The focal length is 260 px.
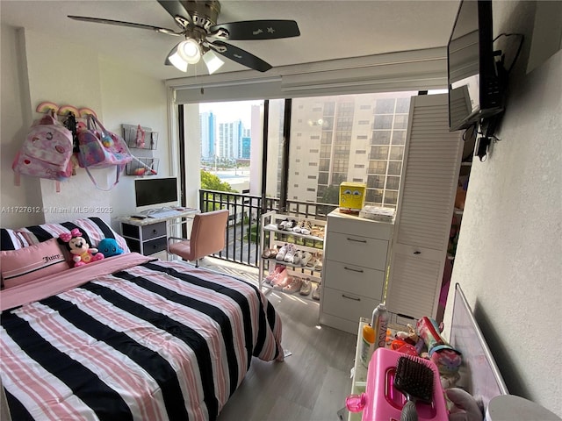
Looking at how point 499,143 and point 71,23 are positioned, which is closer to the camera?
point 499,143

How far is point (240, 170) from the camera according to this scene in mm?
3656

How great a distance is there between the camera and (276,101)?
9.88 ft

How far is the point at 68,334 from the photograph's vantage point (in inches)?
51.9

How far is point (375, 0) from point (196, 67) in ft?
6.53

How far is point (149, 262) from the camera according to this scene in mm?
2189

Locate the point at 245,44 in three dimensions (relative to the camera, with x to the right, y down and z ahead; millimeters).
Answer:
(-297, -1392, 2189)

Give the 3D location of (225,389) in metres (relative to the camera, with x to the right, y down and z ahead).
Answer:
(-0.31, 1.00, 1.46)

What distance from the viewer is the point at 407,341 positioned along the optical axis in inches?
48.6

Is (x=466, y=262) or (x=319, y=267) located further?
(x=319, y=267)

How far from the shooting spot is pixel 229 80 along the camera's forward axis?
2984 mm

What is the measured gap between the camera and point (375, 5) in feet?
5.11

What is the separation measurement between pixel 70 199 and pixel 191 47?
1890 millimetres

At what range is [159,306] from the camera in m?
1.56

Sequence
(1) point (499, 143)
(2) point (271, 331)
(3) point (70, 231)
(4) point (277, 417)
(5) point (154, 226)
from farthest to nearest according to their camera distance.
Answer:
1. (5) point (154, 226)
2. (3) point (70, 231)
3. (2) point (271, 331)
4. (4) point (277, 417)
5. (1) point (499, 143)

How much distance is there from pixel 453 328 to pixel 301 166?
2.17 metres

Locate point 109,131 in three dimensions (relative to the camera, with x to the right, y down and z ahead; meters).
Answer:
(-1.79, -0.83, 2.73)

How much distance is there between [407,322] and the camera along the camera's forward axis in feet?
7.27

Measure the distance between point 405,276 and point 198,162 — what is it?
313 cm

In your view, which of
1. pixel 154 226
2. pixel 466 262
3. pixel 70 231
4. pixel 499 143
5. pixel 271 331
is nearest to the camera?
pixel 499 143

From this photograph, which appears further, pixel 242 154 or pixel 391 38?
pixel 242 154

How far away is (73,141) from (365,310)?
2.97 meters

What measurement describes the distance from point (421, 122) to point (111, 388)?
7.81ft
